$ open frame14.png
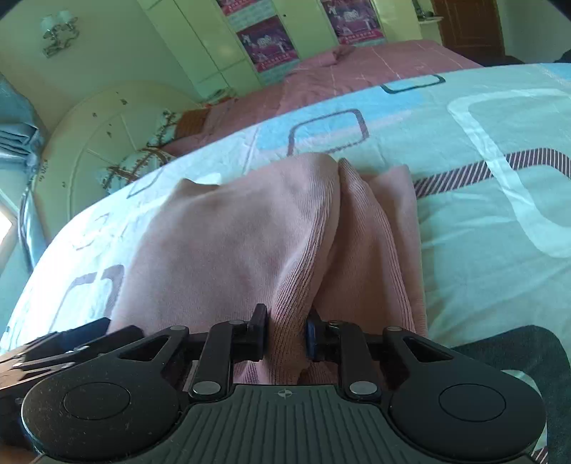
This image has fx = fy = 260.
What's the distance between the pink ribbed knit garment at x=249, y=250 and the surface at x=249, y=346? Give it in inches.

3.6

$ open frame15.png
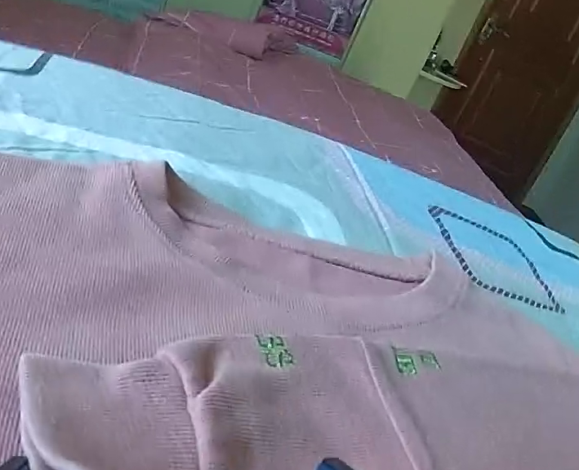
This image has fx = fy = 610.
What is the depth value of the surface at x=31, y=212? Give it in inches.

9.8

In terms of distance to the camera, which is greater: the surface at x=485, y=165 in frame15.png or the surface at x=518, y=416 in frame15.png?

surface at x=485, y=165 in frame15.png

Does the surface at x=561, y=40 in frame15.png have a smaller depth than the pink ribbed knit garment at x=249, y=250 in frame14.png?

no

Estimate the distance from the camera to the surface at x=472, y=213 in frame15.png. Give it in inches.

20.6

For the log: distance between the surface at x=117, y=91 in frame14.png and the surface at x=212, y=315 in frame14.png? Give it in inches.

72.1

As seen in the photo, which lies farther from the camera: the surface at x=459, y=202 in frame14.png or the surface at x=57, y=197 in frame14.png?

surface at x=57, y=197 in frame14.png

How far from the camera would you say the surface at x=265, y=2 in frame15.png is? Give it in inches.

89.9

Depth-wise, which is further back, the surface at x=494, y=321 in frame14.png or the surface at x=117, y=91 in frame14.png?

surface at x=117, y=91 in frame14.png

